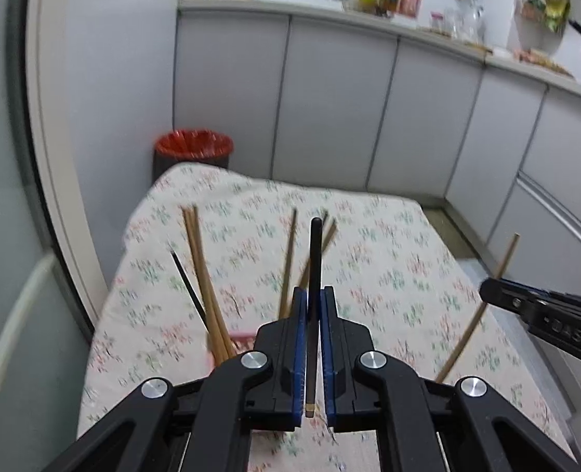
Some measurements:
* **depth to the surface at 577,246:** 61.9 centimeters
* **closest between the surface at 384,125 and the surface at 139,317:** the surface at 139,317
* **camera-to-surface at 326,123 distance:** 114.3 centimeters
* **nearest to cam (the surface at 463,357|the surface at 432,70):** the surface at 463,357
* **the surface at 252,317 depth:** 43.4 centimeters
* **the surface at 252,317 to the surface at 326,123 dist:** 90.6 centimeters
